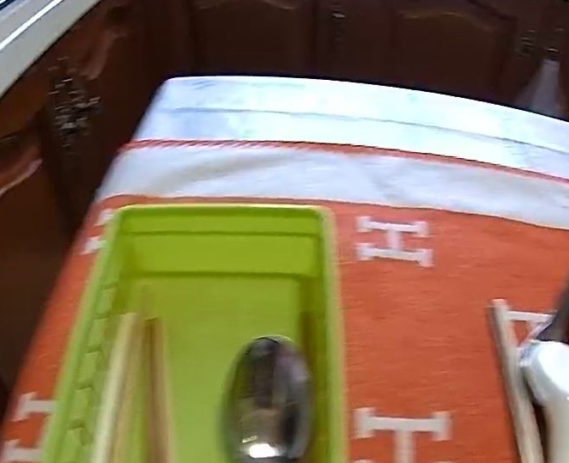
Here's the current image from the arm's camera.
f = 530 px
Question: The spot at (351,235) farther than the metal spoon located at (269,405) by? Answer in a sentence.
Answer: The difference in camera distance, the spot at (351,235) minus the metal spoon located at (269,405), is 126 mm.

Question: Estimate how far from the lens the lime-green tray located at (322,319) is. Answer in a sentence.
Answer: From where the picture was taken, the lime-green tray located at (322,319) is about 245 mm away.

Question: depth from camera for the spot at (321,237)
Answer in a sentence.
Answer: The camera is separated from the spot at (321,237) by 282 mm.

Question: is the spot at (71,58) behind the spot at (13,429) depth-wise
Answer: Yes

Question: Is the spot at (223,13) more in the foreground than the spot at (97,32)?
Answer: No

